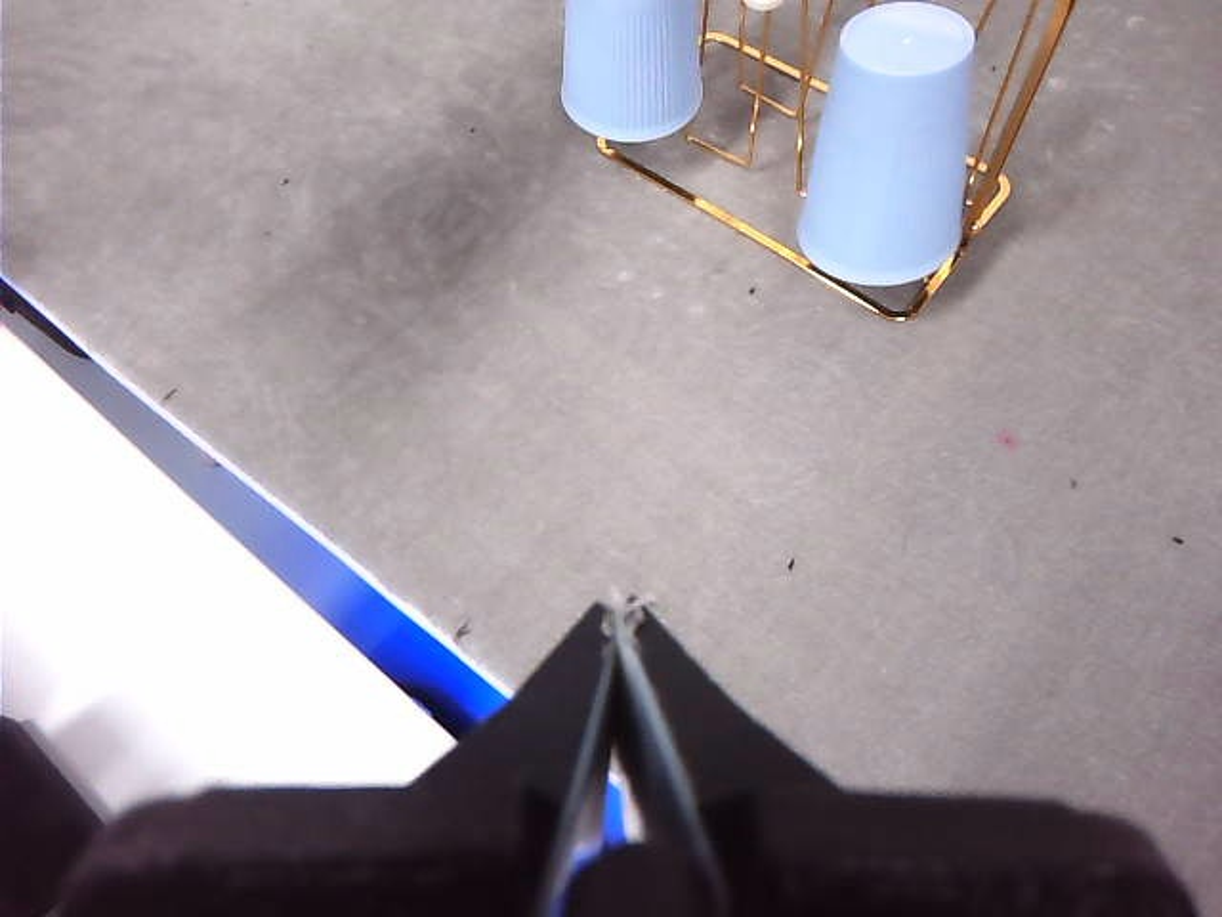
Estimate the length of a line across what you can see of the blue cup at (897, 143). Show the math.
Real span ≈ 6.6 cm
Edge pixels: (818, 138), (966, 148)
Span in the image = sqrt((966 - 818)^2 + (148 - 138)^2) = 148 px
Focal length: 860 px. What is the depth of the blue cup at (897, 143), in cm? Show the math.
Depth = focal length * real span / span in the image = 860 * 6.6 / 148 = 38.4 cm
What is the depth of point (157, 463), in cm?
46.1
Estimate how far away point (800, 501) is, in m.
0.435
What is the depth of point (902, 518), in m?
0.428
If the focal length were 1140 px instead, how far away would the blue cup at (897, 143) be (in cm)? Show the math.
Depth = focal length * real span / span in the image = 1140 * 6.6 / 148 = 50.8 cm
